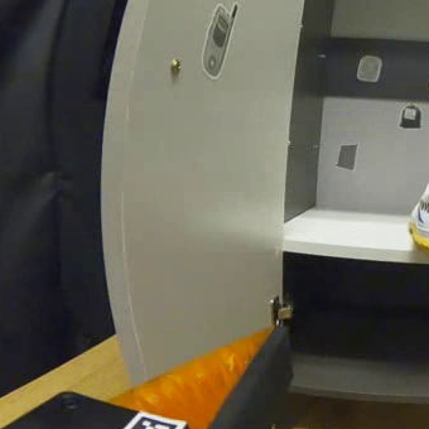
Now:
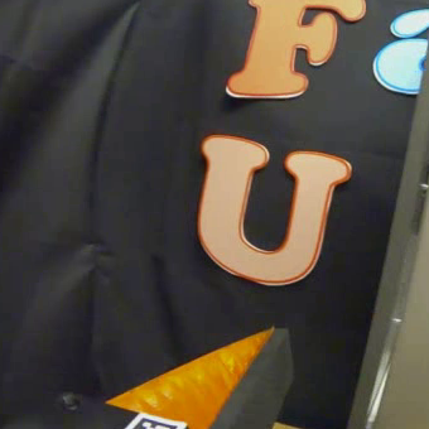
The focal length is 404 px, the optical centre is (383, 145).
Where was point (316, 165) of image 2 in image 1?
hidden
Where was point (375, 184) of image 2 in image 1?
hidden
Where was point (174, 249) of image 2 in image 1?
hidden
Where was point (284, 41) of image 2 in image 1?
out of view
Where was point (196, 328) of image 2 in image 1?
hidden
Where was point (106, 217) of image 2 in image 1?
[63, 146]
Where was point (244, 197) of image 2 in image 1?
hidden
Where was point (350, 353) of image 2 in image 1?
hidden
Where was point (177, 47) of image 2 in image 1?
out of view
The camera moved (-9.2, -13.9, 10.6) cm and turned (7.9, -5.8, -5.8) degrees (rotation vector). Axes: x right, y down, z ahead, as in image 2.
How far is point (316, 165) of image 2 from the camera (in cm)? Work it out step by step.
In image 1: hidden, so can't triangulate
Depth by eye ≈ 78.0 cm
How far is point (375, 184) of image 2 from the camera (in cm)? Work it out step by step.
In image 1: hidden, so can't triangulate
Depth by eye ≈ 77.9 cm
